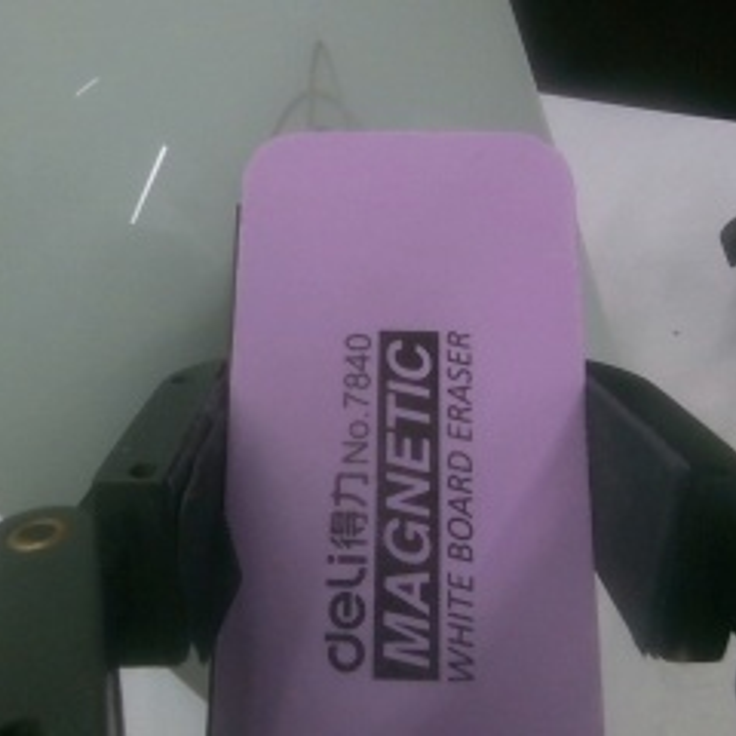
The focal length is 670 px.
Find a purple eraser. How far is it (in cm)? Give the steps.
Position in the image: (409, 627)
Edges: (231, 433), (584, 433)
Span in pixels = 584 - 231 = 353 px
Actual span ≈ 4.3 cm
Distance = focal length · actual span / span in pixels = 670 · 4.3 / 353 = 8.2 cm
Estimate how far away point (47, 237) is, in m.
0.132
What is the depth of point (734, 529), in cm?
6.7
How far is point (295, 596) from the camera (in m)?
0.076
